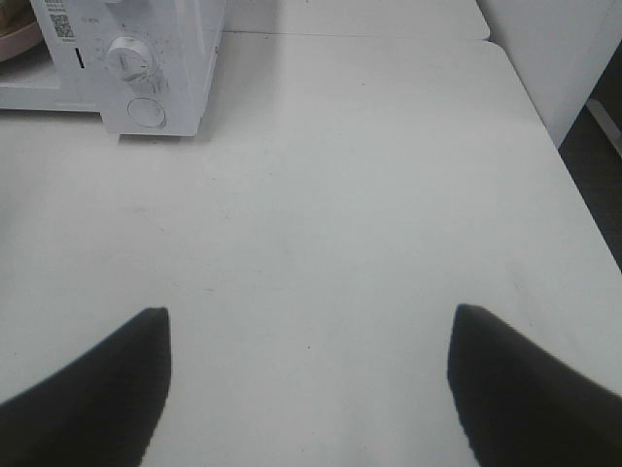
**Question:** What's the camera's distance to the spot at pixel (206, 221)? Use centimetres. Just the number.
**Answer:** 45.6

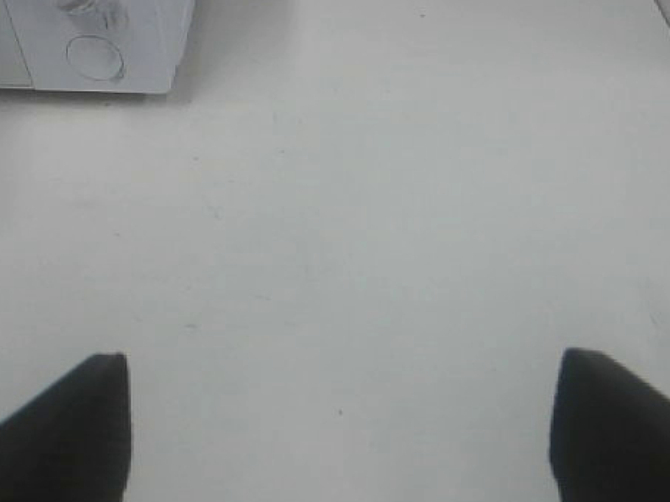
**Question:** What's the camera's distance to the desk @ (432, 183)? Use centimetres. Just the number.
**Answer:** 48.3

